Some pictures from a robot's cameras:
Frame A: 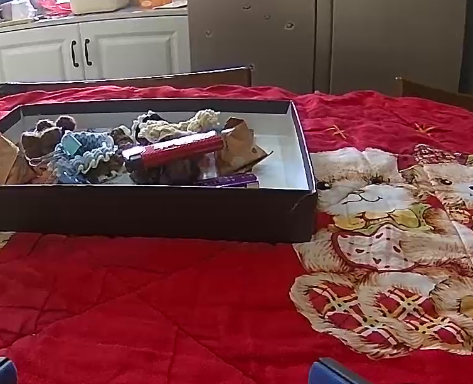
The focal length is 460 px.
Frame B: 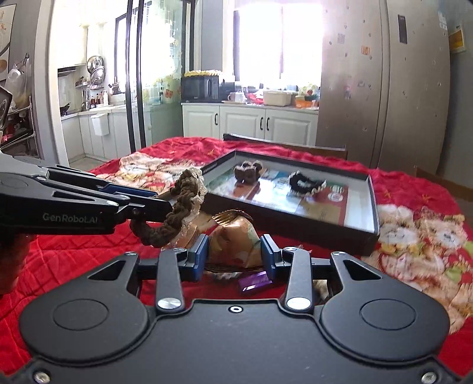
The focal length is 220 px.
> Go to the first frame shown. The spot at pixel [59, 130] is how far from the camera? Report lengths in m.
0.433 m.
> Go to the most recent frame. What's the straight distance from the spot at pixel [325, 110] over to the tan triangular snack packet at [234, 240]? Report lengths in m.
1.343 m or so.
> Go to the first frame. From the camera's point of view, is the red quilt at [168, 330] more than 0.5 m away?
no
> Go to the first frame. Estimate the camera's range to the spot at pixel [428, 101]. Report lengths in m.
Approximately 0.640 m.
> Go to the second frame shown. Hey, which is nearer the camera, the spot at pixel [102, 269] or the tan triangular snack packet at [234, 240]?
That would be the spot at pixel [102, 269].
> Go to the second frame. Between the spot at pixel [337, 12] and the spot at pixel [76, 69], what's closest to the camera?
The spot at pixel [337, 12], I think.
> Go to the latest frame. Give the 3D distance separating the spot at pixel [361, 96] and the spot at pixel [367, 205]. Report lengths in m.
Around 1.091 m.
